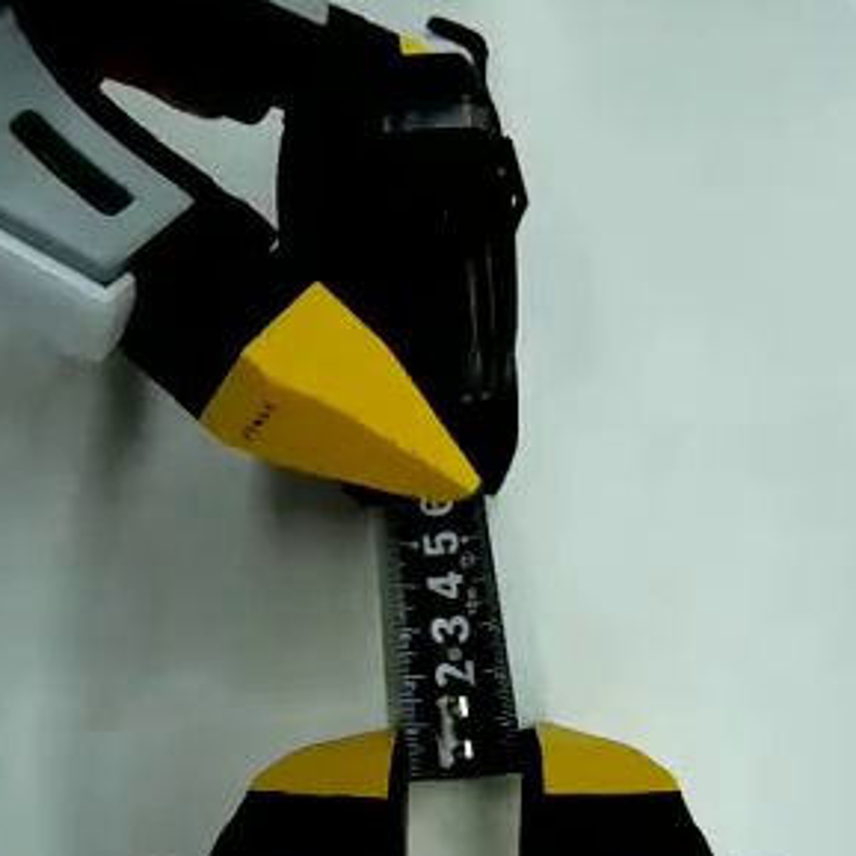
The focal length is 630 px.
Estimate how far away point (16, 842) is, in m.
0.106
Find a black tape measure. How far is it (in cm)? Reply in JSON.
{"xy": [454, 709], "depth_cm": 11.0}
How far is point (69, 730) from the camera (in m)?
0.124
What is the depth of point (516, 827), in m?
0.114
